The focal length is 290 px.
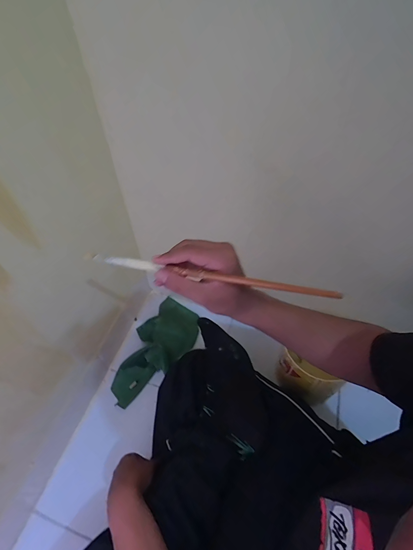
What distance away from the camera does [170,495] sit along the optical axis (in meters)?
0.433

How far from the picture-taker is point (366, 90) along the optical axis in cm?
29.9

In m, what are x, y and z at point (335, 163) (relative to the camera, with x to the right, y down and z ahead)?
(0.206, -0.177, 0.457)

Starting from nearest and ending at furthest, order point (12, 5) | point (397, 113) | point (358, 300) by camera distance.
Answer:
point (397, 113), point (12, 5), point (358, 300)

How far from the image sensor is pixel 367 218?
1.656 feet

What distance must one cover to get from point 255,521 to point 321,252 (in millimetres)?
504

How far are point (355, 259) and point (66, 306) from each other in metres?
0.579

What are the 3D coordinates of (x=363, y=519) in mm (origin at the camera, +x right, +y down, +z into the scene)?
(144, 225, 265)

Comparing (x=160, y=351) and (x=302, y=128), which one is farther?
(x=160, y=351)

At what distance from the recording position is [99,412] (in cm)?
68.1

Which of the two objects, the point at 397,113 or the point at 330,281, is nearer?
the point at 397,113

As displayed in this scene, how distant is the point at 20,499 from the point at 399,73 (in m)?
0.866

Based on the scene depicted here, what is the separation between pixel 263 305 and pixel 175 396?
0.325 metres

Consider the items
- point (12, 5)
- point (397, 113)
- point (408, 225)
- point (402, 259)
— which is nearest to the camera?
point (397, 113)

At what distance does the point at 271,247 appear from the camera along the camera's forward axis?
72.4cm

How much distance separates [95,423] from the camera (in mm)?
667

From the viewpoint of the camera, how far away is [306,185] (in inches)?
21.57

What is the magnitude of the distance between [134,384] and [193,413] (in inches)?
9.51

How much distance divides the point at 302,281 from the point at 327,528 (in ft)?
1.663

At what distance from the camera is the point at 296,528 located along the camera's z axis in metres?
0.404

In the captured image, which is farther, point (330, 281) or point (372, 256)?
point (330, 281)

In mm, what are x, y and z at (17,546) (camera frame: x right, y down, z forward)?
(-357, 512, 542)

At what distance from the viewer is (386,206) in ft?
1.482
